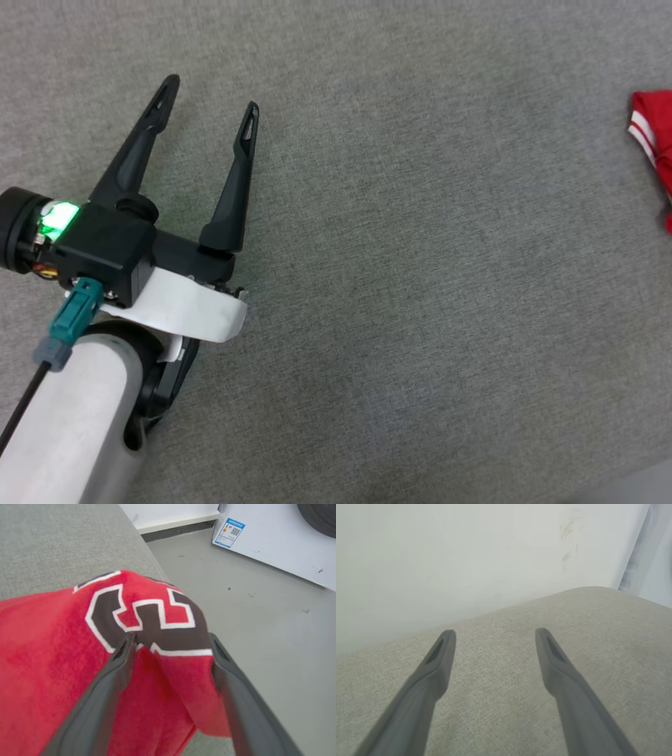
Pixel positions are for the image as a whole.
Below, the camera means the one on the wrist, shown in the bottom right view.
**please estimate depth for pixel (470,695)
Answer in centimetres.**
19.1 centimetres

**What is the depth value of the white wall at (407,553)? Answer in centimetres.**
38.6 centimetres

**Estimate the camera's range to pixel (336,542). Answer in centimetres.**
31.5 centimetres

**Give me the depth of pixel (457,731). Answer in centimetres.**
16.1 centimetres

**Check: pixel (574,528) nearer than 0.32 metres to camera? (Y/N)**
N

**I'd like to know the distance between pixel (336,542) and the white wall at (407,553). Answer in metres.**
0.111 metres

